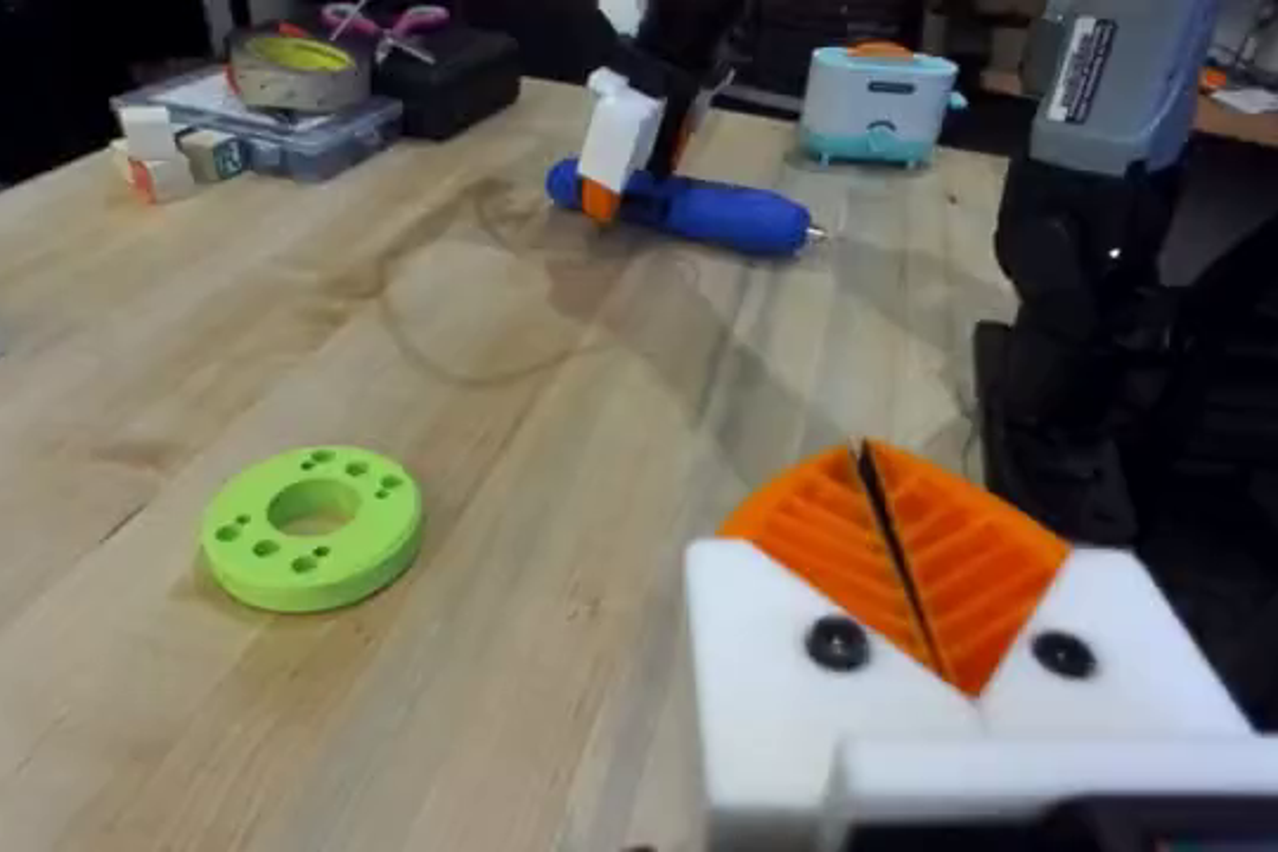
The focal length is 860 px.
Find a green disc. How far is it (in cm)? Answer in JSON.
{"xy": [313, 517], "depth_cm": 38.5}
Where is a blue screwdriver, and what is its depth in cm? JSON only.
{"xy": [744, 221], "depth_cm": 61.9}
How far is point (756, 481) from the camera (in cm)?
43.8
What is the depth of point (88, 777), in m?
0.286
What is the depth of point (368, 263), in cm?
58.5
